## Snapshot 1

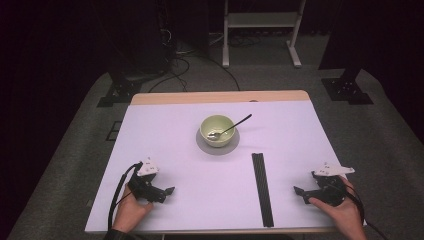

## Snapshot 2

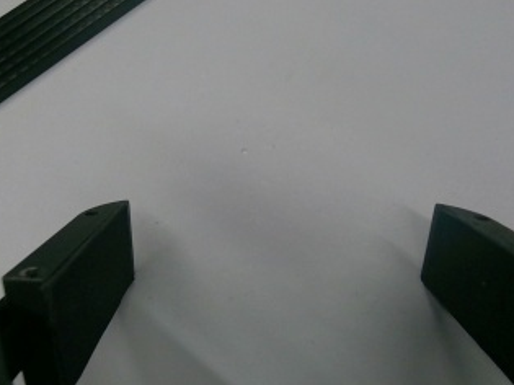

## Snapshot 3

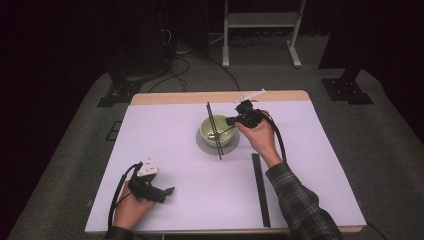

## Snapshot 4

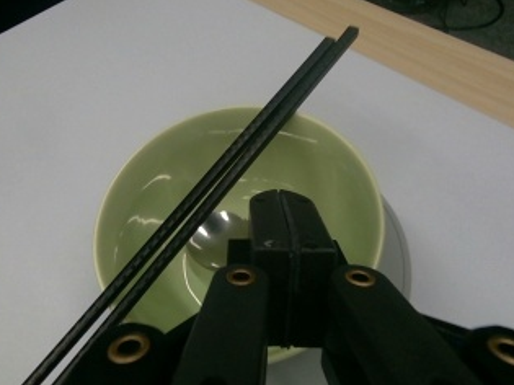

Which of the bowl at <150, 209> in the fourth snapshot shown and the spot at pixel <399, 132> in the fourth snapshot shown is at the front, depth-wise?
the bowl at <150, 209> in the fourth snapshot shown
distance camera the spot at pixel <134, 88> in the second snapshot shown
approximately 134 millimeters
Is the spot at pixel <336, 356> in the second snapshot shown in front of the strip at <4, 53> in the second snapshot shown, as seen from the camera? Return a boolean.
true
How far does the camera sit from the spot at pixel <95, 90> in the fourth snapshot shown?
approximately 306 millimeters
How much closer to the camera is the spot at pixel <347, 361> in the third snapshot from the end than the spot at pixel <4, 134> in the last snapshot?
191 millimeters
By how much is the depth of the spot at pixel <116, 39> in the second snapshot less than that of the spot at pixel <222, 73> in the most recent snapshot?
158 millimeters
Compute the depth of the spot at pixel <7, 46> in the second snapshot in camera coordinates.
approximately 136 millimeters
